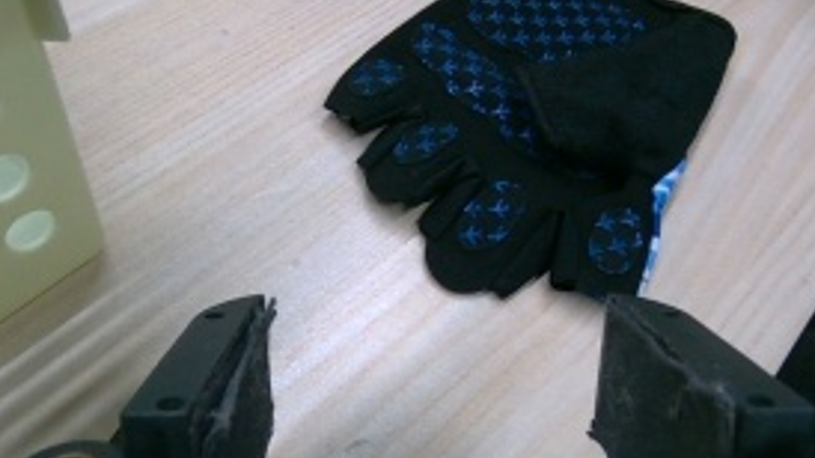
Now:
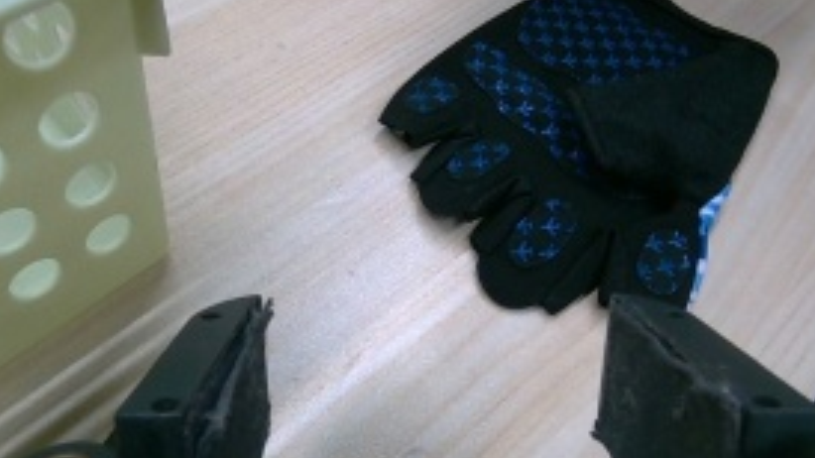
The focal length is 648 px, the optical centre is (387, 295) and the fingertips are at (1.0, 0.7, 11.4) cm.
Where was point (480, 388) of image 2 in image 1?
[428, 376]
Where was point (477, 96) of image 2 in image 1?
[425, 77]
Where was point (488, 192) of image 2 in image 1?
[436, 175]
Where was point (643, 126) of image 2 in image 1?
[595, 103]
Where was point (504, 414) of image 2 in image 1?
[452, 402]
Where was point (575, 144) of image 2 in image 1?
[526, 123]
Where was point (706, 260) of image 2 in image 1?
[660, 237]
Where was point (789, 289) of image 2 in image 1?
[748, 265]
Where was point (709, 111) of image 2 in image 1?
[662, 86]
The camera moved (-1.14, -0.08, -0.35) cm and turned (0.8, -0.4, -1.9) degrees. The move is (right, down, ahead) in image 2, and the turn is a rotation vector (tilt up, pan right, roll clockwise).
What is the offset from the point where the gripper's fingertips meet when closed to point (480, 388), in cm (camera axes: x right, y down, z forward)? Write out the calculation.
In image 1: (428, 376)
Lens distortion: small
Without the rotation = (428, 376) rotated by (-0.8, 0.4, 1.9) degrees = (430, 387)
Disparity in x = 430 - 480 = -50 px
Pixels from centre = 430 - 387 = 43 px
Depth = (focal length * move right - pixels from centre * move ahead) / disparity = (648 * (-1.14) - 43 * (-0.35)) / (-50) = (-738.72 - (-15.05)) / (-50) = -723.67 / (-50) = 14.5 cm
Right of the camera = (x - centre x) * depth / focal length = (480 - 387) * 14.5 / 648 = 2.1 cm
Down from the camera = (y - centre y) * depth / focal length = (388 - 295) * 14.5 / 648 = 2.1 cm
Offset = (right, down, depth) - fingertips = (2.1, 2.1, 14.5) - (1.0, 0.7, 11.4) = (1.1, 1.4, 3.1) cm
Is that point where the fingertips would close? no
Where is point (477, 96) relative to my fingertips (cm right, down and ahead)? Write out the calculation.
In image 1: (425, 77)
Lens distortion: small
Without the rotation = (425, 77) rotated by (-0.8, 0.4, 1.9) degrees = (436, 88)
Disparity in x = 436 - 477 = -41 px
Pixels from centre = 436 - 387 = 49 px
Depth = (focal length * move right - pixels from centre * move ahead) / disparity = (648 * (-1.14) - 49 * (-0.35)) / (-41) = (-738.72 - (-17.15)) / (-41) = -721.57 / (-41) = 17.6 cm
Right of the camera = (x - centre x) * depth / focal length = (477 - 387) * 17.6 / 648 = 2.4 cm
Down from the camera = (y - centre y) * depth / focal length = (96 - 295) * 17.6 / 648 = -5.4 cm
Offset = (right, down, depth) - fingertips = (2.4, -5.4, 17.6) - (1.0, 0.7, 11.4) = (1.4, -6.1, 6.2) cm
Is that point where the fingertips would close? no
